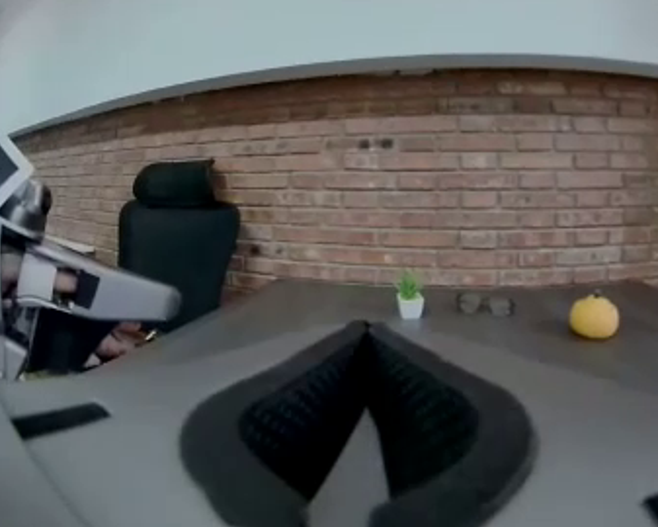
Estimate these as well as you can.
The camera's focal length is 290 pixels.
The scene depth at the spot at pixel (114,47) is 0.962 m.
As for the spot at pixel (598,237) and the spot at pixel (223,159), the farther away is the spot at pixel (223,159).
Between the spot at pixel (227,319) and the spot at pixel (221,123), the one lying at greater depth is the spot at pixel (221,123).
The spot at pixel (327,297) appears at a camera distance of 0.835 m.
Relative to the camera, the spot at pixel (414,182) sits at a depth of 0.823 m.
